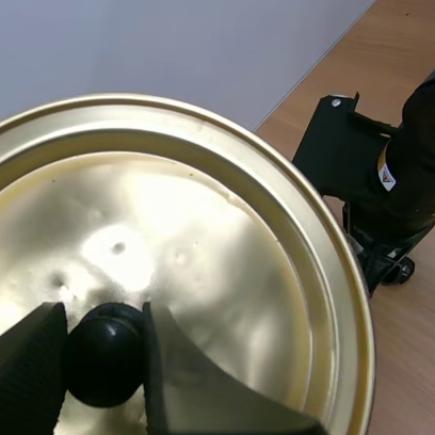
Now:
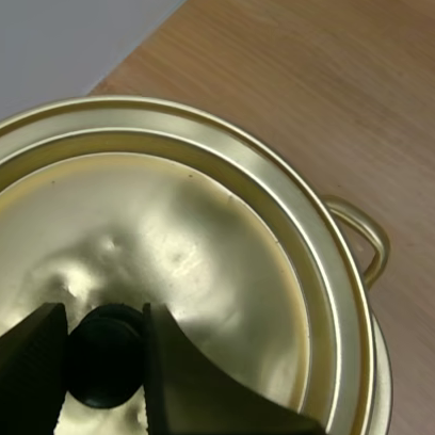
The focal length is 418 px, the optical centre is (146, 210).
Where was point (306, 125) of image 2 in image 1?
hidden
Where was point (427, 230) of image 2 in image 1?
[406, 299]
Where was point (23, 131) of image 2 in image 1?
moved
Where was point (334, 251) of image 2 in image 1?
moved
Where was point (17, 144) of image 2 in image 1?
moved
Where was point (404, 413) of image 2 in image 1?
out of view
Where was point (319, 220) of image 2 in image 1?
moved
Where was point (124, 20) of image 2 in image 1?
hidden
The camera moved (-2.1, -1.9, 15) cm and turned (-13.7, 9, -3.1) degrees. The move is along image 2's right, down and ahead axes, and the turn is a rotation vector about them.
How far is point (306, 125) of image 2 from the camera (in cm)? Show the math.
Same point in image 1: hidden, so can't triangulate
Depth by eye ≈ 35.2 cm
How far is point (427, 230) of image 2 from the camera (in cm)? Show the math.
Same point in image 1: (406, 299)
Lens distortion: small
With the camera's turn undone = (406, 299) rotated by (13.7, -9, 3.1) degrees = (316, 206)
Disparity in x = 316 − 427 = -111 px
Pixels from centre = 316 − 146 = 170 px
Depth = (focal length × move right − pixels from centre × move ahead) / disparity = (418 × (-2.1) − 170 × 15) / (-111) = (-877.8 − 2550) / (-111) = -3427.8 / (-111) = 30.9 cm
